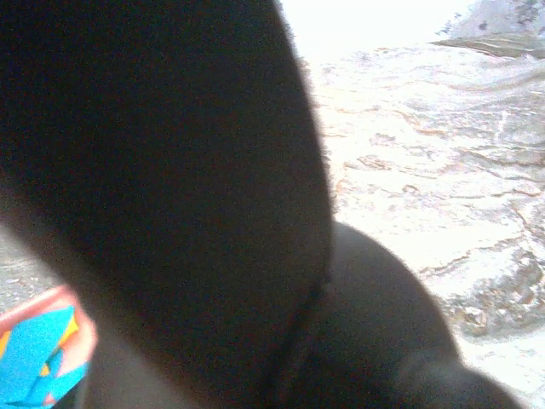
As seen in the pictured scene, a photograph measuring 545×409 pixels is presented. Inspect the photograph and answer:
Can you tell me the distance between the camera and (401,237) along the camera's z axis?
32.6 centimetres

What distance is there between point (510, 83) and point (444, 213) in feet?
0.76

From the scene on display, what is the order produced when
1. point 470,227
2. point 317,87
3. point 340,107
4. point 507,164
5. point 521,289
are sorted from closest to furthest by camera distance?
1. point 521,289
2. point 470,227
3. point 507,164
4. point 340,107
5. point 317,87

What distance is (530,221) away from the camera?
31.7cm

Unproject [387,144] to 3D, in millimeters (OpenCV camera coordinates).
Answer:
(134, -72, 393)

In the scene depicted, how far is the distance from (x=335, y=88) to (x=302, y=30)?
0.337 feet

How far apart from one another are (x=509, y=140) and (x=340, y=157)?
19.2 cm

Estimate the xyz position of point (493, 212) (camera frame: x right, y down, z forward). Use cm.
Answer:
(21.9, 0.8, 32.8)

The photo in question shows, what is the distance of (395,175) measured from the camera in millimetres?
368

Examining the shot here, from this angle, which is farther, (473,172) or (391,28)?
(391,28)

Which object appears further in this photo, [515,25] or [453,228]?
[515,25]

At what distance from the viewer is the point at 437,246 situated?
0.32 metres

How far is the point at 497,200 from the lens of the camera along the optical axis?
334 millimetres

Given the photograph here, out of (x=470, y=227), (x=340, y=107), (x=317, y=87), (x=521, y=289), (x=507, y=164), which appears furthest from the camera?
(x=317, y=87)

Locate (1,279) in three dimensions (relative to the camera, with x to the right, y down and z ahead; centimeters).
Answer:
(-29.5, 8.0, 35.6)

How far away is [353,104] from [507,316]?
29.4 cm

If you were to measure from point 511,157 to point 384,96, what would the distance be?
166 millimetres

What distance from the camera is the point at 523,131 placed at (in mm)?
379

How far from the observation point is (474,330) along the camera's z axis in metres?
0.27

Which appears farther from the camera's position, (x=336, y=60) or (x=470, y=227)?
(x=336, y=60)

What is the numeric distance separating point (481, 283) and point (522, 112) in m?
0.24

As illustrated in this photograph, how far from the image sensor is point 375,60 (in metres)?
0.48

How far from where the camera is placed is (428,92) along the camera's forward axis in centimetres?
43.3
